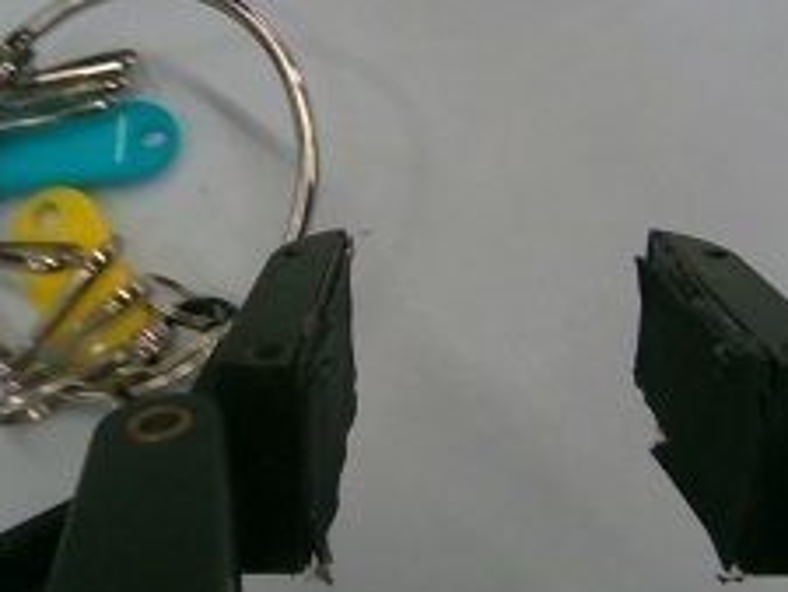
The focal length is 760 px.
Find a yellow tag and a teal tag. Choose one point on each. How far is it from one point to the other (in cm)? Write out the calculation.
Yellow tag: at (61, 218), depth ≈ 16.6 cm
Teal tag: at (110, 148), depth ≈ 17.1 cm
Gap in the image plane ≈ 1.8 cm
Depth gap = 17.1 - 16.6 = 0.5 cm
Distance = sqrt(gap in the image plane^2 + depth gap^2) = sqrt(1.8^2 + 0.5^2) = 1.9 cm
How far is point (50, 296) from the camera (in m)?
0.161
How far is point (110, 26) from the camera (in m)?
0.190
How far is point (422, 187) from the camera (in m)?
0.174
